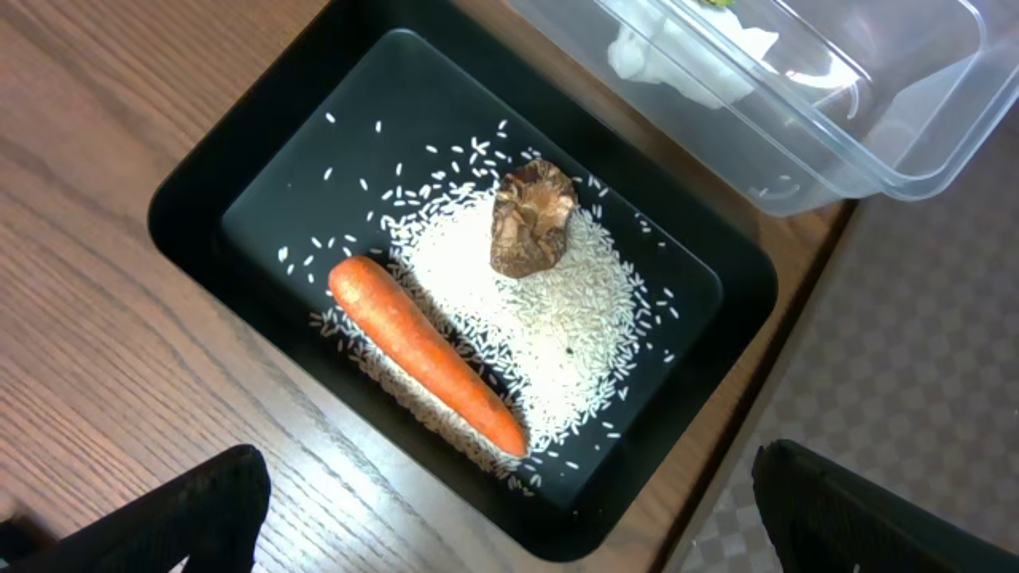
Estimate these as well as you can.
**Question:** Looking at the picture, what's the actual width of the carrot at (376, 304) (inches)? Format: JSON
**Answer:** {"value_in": 0.9}

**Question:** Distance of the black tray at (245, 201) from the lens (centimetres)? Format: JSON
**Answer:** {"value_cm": 28.4}

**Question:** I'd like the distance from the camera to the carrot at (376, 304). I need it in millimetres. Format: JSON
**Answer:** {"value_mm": 253}

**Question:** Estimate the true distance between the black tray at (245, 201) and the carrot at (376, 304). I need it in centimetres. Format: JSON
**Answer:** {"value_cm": 10.3}

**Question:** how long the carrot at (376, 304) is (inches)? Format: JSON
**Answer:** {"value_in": 5.3}

